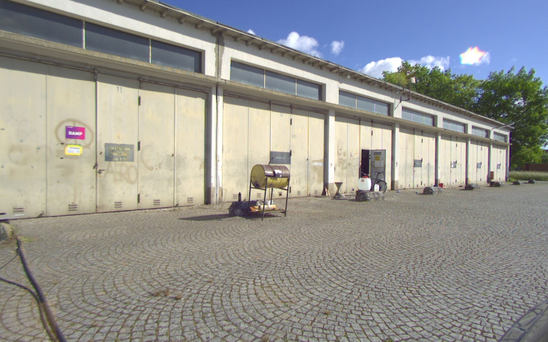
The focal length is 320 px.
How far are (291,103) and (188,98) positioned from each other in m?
4.55

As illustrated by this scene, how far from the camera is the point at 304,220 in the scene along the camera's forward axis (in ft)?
26.1

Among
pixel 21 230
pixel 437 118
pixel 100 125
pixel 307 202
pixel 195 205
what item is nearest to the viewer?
pixel 21 230

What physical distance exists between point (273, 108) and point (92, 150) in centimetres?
650

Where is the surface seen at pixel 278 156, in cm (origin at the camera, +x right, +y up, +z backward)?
(16, 54, -1243)

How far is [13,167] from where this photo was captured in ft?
23.1

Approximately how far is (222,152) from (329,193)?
224 inches

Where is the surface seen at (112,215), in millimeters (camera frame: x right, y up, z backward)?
(-4152, -1102, -8090)

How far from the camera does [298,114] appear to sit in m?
13.1

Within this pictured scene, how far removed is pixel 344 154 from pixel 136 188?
31.9 ft

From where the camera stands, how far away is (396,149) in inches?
722

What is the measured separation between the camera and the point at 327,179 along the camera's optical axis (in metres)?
14.4

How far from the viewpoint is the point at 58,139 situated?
297 inches

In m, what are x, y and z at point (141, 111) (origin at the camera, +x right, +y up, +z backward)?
(-3.74, 1.62, -8.90)

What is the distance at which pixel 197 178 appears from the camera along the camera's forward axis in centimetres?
1014

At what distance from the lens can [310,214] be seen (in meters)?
8.80

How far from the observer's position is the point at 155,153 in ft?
30.2

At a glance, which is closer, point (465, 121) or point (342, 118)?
point (342, 118)

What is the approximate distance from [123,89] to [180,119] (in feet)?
5.82

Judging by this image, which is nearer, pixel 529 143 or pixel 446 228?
pixel 446 228

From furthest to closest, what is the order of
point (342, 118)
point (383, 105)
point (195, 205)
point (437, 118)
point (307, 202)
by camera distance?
point (437, 118)
point (383, 105)
point (342, 118)
point (307, 202)
point (195, 205)

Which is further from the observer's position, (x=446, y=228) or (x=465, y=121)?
(x=465, y=121)

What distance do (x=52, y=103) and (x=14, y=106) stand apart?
0.75 m
